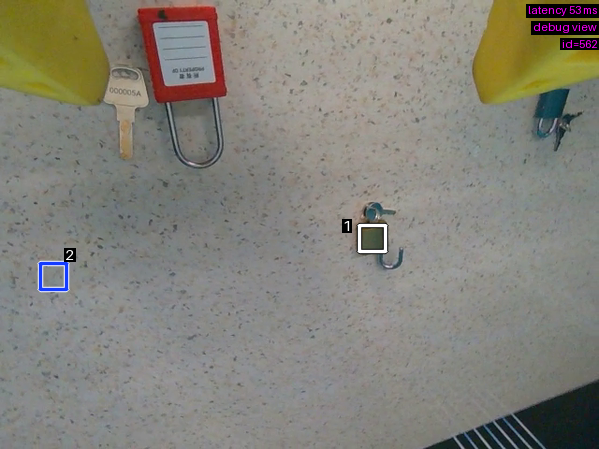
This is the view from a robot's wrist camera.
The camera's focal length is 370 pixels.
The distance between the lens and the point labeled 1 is 30 centimeters.
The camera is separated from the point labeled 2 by 23 centimeters.
